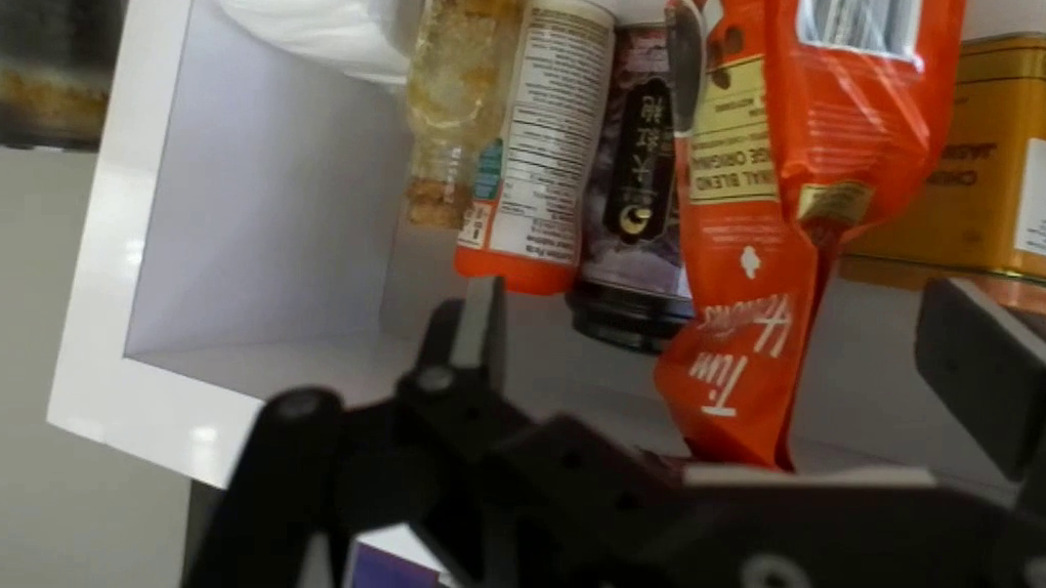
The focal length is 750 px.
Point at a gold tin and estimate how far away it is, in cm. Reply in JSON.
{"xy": [992, 118], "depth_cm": 30.8}
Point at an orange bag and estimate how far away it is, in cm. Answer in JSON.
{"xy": [864, 118], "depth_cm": 23.6}
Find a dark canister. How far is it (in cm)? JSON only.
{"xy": [631, 157], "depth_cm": 37.4}
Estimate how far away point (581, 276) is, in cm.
38.1
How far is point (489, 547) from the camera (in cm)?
10.1
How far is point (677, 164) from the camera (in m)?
0.299
